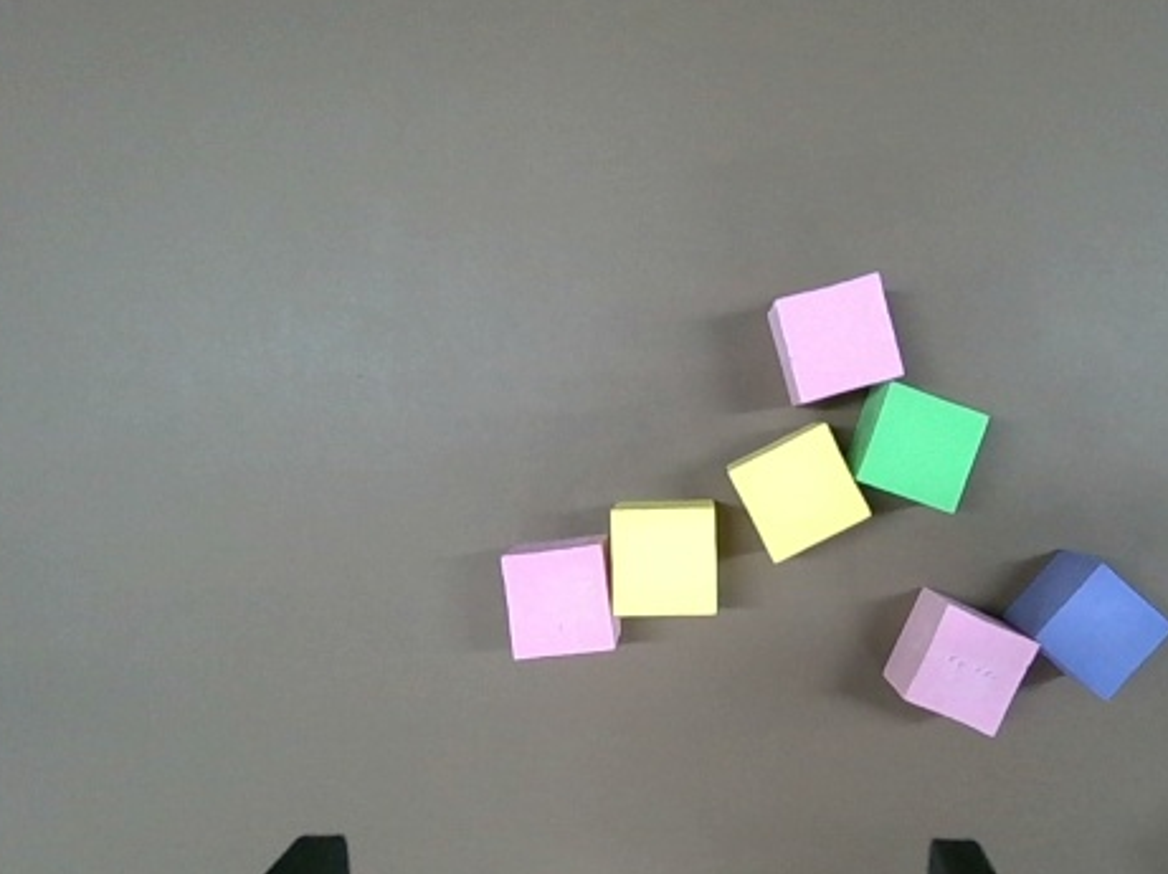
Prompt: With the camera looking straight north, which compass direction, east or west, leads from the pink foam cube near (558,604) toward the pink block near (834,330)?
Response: East.

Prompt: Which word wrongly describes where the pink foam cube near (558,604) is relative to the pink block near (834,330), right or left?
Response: Right.

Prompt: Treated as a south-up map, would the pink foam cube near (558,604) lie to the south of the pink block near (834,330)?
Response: No.

